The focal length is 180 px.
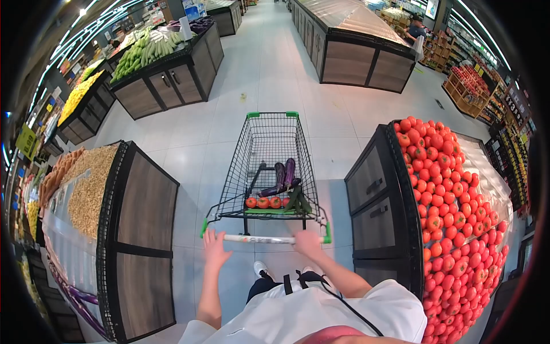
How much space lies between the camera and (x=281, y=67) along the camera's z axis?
2339mm

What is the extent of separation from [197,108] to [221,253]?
216.6 centimetres

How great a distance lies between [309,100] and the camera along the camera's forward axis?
212.7 cm

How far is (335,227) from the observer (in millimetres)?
1454

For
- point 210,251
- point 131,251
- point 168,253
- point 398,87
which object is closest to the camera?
point 210,251

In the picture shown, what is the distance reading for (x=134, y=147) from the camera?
105.6 centimetres

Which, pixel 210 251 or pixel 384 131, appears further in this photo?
pixel 384 131

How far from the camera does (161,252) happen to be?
121.3 centimetres

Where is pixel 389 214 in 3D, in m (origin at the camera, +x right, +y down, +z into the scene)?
(0.685, 0.232, 0.845)

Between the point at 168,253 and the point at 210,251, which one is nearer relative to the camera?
the point at 210,251

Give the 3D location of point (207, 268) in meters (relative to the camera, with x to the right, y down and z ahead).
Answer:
(-0.207, 0.303, 0.487)

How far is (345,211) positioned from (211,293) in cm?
135.4

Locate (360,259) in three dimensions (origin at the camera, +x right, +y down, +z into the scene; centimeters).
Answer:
(69.2, 66.3, 113.7)

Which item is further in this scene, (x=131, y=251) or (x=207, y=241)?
(x=131, y=251)

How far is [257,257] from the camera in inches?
54.37

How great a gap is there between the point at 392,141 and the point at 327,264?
775mm

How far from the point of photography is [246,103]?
7.000 feet

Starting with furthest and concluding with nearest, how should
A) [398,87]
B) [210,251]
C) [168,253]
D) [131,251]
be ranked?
[398,87]
[168,253]
[131,251]
[210,251]

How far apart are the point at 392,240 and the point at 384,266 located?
19.1cm

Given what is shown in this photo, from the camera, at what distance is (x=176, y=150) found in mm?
1985

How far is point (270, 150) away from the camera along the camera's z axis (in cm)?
130.5

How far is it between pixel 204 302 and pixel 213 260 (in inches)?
5.97

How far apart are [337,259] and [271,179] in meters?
0.93
